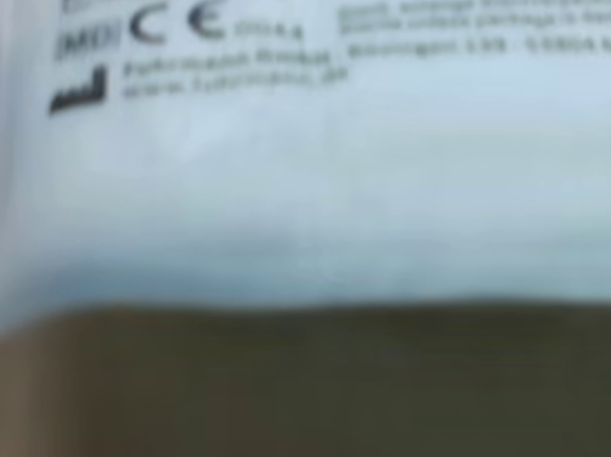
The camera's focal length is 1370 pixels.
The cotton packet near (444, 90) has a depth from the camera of 96 millimetres.
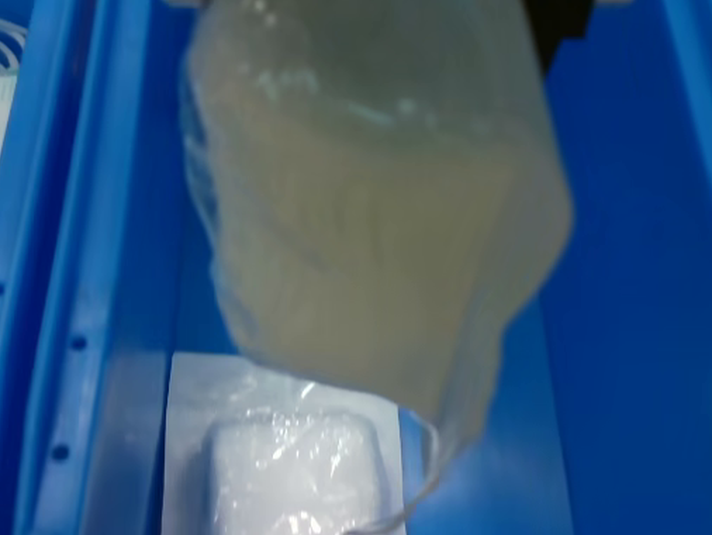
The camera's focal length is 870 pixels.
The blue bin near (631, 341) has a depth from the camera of 258 millimetres.
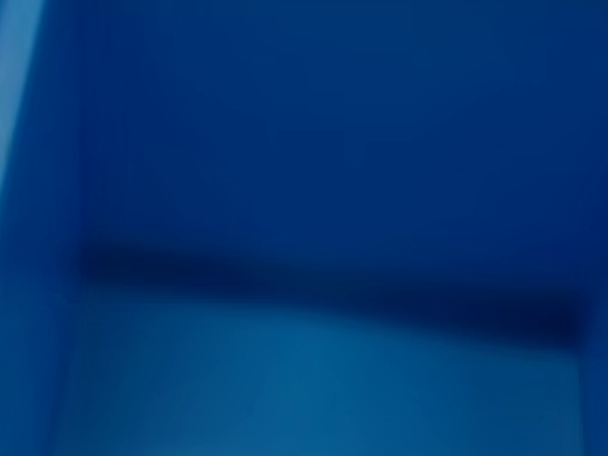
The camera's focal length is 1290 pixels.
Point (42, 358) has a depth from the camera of 287 millimetres.
